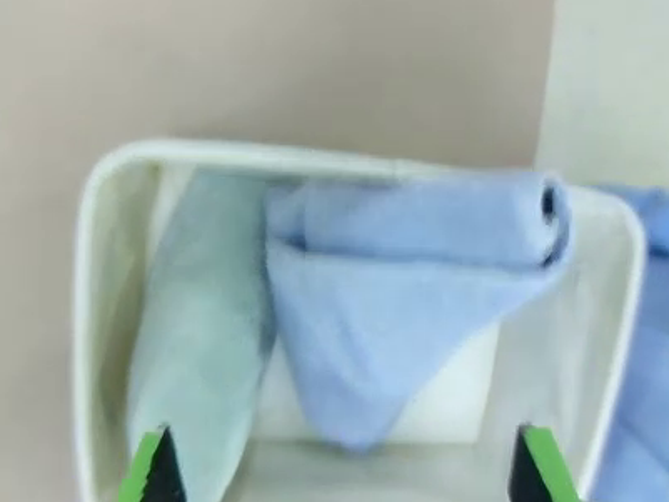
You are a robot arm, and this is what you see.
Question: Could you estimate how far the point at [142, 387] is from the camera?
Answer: 275 millimetres

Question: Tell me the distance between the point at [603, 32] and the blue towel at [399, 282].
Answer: 1316 millimetres

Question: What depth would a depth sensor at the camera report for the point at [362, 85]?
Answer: 395 millimetres

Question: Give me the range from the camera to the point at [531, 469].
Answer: 119 millimetres

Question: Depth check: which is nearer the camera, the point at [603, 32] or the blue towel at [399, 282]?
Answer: The blue towel at [399, 282]

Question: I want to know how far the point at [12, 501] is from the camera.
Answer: 409 millimetres

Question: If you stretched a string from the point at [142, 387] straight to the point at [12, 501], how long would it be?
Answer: 253 millimetres

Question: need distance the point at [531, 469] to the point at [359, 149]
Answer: 307 millimetres

